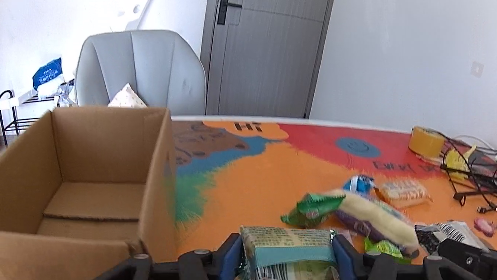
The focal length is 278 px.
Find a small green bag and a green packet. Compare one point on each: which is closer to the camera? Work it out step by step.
Small green bag: at (313, 209), depth ~ 26.6 cm
Green packet: at (287, 241), depth ~ 13.2 cm
Compare the depths: 13.2 < 26.6
Closer to the camera: green packet
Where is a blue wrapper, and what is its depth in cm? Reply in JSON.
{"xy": [359, 183], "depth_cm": 34.2}
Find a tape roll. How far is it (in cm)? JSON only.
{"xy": [425, 145], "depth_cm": 54.1}
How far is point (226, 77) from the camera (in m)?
1.772
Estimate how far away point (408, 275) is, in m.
0.091
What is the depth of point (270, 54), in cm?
178.0
